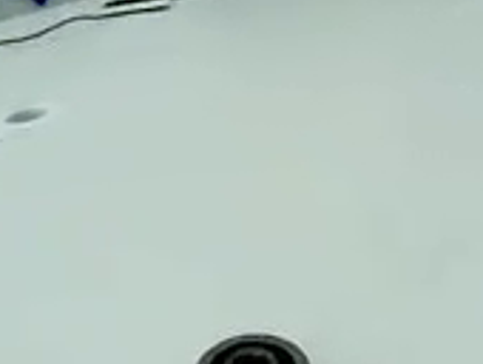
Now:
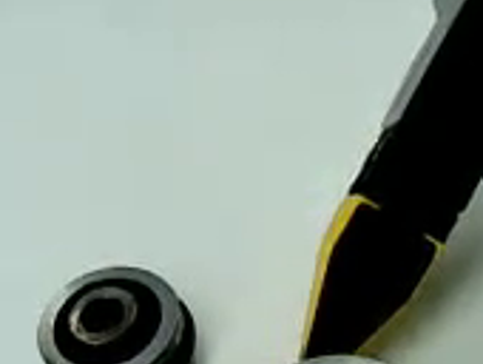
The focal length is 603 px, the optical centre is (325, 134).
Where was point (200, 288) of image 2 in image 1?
[324, 355]
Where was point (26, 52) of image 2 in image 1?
[173, 150]
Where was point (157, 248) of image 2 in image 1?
[288, 326]
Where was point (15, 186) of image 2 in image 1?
[167, 261]
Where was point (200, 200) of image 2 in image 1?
[325, 294]
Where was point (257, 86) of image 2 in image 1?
[376, 209]
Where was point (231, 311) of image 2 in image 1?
out of view
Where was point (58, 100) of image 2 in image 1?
[204, 197]
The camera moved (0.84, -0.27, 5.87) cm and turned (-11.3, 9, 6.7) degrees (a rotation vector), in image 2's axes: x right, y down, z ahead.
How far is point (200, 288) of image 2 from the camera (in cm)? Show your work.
In image 1: (324, 355)
Lens distortion: too large to triangulate
Depth ≈ 17.9 cm
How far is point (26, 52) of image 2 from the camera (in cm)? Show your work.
In image 1: (173, 150)
Lens distortion: too large to triangulate
Depth ≈ 33.9 cm
